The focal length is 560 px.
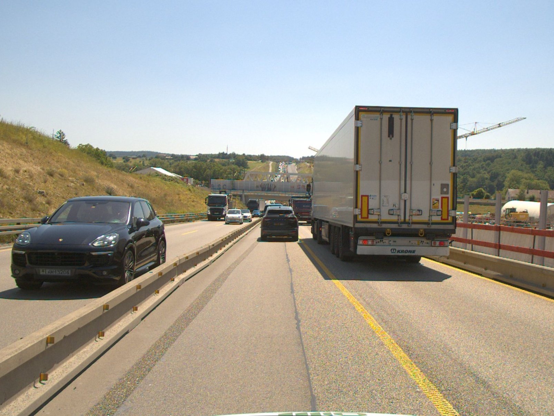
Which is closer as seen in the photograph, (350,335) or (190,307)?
(350,335)

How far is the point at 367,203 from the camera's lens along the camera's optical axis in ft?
44.0

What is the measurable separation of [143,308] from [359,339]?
9.67 feet

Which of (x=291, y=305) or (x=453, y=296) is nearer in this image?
(x=291, y=305)

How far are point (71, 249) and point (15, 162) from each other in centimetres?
3594

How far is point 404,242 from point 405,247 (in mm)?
184

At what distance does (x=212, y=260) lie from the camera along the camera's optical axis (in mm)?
15027

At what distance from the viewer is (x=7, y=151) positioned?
4385 cm

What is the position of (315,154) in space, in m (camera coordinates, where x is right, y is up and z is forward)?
(1.87, 2.43, 26.73)

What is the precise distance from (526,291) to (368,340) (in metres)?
5.74

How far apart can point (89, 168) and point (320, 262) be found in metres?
52.0

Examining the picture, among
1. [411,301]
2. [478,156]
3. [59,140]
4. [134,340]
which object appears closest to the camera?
[134,340]

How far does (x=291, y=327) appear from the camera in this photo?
723cm

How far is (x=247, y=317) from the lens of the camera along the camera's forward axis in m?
7.83

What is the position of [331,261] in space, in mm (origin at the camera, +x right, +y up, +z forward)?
(1606, -1492, 16392)

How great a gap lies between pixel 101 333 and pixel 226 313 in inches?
104

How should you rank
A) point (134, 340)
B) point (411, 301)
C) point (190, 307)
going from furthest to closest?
point (411, 301) > point (190, 307) > point (134, 340)

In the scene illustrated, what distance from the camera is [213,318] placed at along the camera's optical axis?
779 centimetres

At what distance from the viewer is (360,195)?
13.4m

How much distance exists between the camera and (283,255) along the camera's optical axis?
18.3m

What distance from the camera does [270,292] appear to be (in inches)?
402

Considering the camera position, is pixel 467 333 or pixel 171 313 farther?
pixel 171 313

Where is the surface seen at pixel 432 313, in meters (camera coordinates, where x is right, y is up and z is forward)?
(2.33, -1.50, 8.33)
